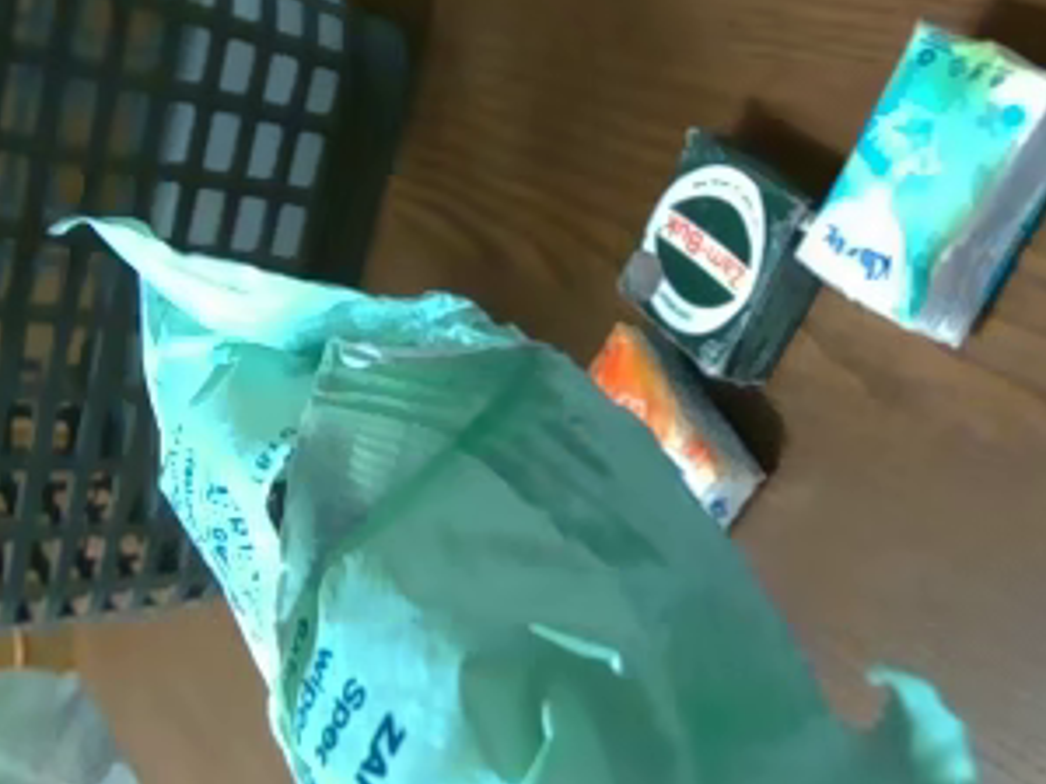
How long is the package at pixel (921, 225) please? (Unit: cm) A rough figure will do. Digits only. 7
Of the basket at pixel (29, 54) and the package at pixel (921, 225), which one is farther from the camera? basket
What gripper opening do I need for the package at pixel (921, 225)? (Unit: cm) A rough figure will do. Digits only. 5
